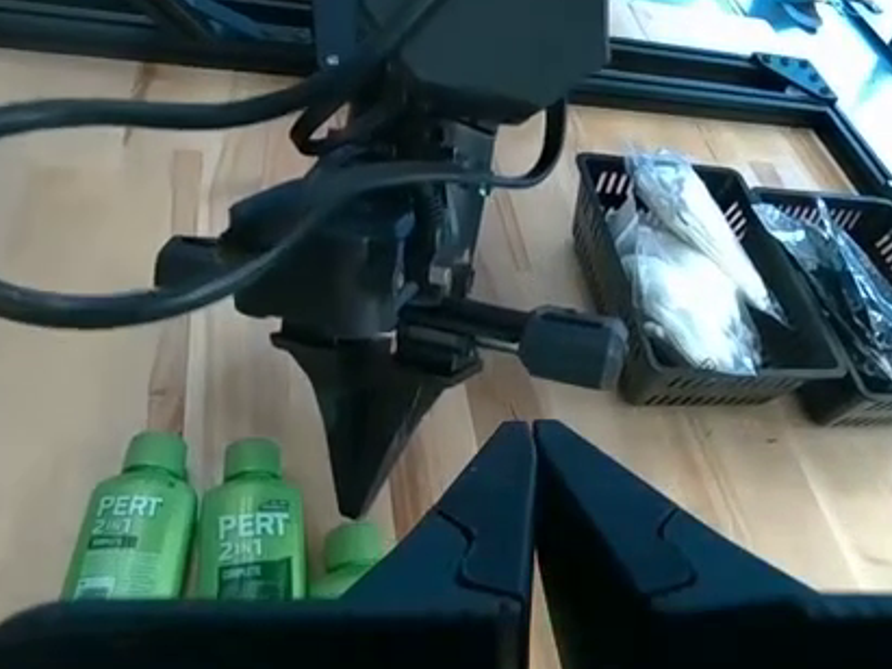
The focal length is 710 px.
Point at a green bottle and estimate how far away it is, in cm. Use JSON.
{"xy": [139, 518], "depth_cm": 25.3}
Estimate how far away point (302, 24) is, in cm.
50.3
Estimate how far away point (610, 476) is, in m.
0.083
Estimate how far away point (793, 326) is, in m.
0.377
